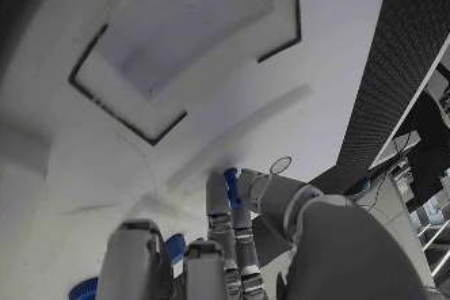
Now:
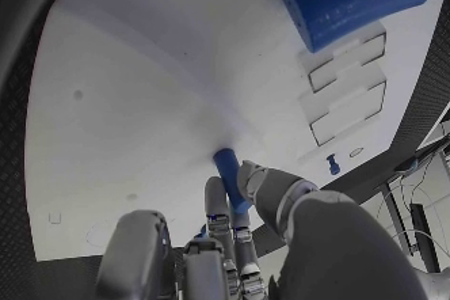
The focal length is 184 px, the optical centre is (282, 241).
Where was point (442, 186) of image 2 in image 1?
[395, 204]
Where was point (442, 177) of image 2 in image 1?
[393, 196]
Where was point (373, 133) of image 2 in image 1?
[315, 160]
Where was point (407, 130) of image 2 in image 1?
[355, 155]
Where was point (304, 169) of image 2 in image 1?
hidden
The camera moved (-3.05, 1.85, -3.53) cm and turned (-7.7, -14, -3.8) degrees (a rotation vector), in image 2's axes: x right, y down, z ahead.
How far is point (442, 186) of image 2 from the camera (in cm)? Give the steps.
In image 1: (395, 204)
Lens distortion: too large to triangulate
Estimated depth ≈ 100.9 cm
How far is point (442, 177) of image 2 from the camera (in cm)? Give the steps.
In image 1: (393, 196)
Lens distortion: too large to triangulate
Estimated depth ≈ 100.5 cm
